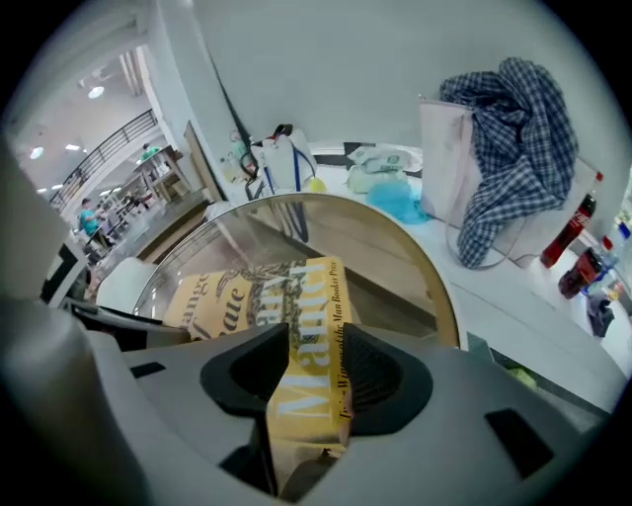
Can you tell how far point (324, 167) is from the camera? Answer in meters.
0.640
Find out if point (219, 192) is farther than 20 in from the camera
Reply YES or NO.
YES.
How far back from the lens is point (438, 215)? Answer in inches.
10.5
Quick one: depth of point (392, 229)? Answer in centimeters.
22.6
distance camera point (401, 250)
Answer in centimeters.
21.0
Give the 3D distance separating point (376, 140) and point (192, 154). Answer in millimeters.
2141
